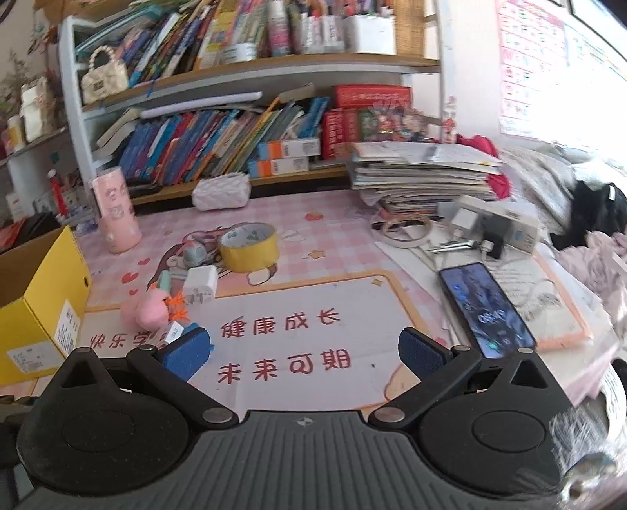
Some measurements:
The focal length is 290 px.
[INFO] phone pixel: 486,310
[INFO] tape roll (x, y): 249,247
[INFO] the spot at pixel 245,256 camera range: 41.2 centimetres
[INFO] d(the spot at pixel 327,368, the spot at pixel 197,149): 64.3 centimetres
